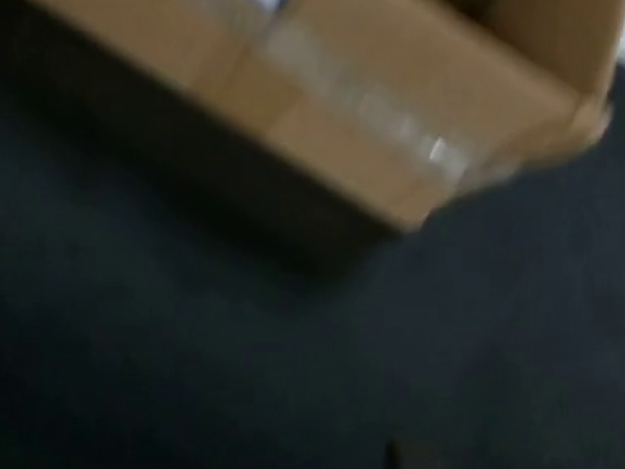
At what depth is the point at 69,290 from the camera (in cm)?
51.2

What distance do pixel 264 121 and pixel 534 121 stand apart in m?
0.17

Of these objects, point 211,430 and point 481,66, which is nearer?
point 481,66

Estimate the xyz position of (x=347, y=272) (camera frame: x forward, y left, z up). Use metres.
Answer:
(0.575, -0.020, -0.022)

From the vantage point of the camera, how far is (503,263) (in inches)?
24.23

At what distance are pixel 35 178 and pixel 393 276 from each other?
21.2cm

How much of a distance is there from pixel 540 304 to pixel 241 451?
213 millimetres

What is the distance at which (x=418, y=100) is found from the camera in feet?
1.52

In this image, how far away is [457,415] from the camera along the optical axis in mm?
574

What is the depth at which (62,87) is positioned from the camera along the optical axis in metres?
0.54

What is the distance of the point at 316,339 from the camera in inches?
21.88

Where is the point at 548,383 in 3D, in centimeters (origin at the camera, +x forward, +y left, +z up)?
(60.3, -14.0, -8.9)

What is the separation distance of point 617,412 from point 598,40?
26.1cm

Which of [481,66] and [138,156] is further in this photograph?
[138,156]

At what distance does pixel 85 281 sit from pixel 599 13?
0.28m

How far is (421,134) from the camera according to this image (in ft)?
1.61

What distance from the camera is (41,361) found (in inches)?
19.51

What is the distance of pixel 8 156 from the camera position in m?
0.52

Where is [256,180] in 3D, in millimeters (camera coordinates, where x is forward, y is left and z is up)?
(571, 33, 31)

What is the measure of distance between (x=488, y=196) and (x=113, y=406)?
0.27 metres
